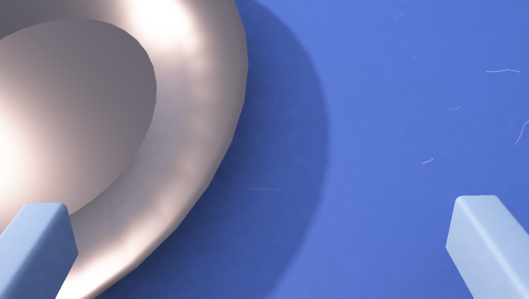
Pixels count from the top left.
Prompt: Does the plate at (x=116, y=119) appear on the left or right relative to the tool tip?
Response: left

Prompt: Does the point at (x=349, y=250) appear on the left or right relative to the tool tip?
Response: right

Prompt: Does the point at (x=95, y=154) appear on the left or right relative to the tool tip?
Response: left

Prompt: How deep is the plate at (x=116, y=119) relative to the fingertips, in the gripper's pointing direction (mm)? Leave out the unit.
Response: 61

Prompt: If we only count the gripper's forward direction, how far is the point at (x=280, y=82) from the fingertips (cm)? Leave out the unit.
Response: 7

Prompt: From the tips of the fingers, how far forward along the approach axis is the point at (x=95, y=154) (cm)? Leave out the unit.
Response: 5

